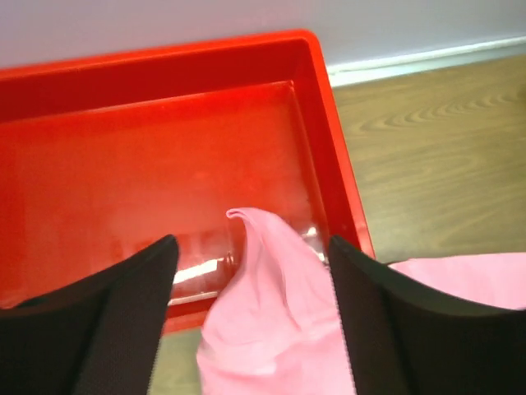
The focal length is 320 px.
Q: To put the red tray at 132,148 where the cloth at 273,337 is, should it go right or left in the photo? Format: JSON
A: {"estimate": "right"}
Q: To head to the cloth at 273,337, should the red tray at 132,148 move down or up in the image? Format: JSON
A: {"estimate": "down"}
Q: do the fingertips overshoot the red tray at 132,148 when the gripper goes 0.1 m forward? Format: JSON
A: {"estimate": false}
